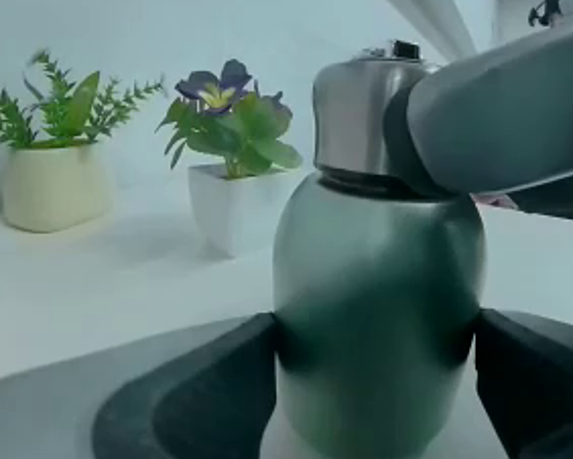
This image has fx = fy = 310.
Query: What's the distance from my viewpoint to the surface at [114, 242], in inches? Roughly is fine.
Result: Measured from the camera, the surface at [114, 242] is 11 inches away.
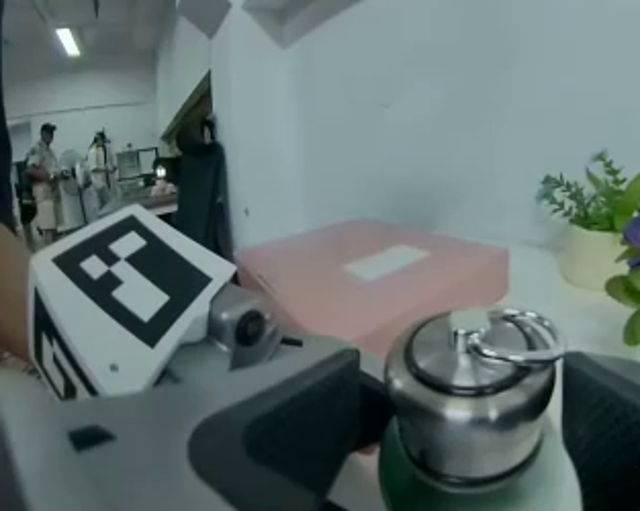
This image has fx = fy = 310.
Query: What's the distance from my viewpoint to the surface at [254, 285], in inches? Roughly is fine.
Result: Measured from the camera, the surface at [254, 285] is 16 inches away.
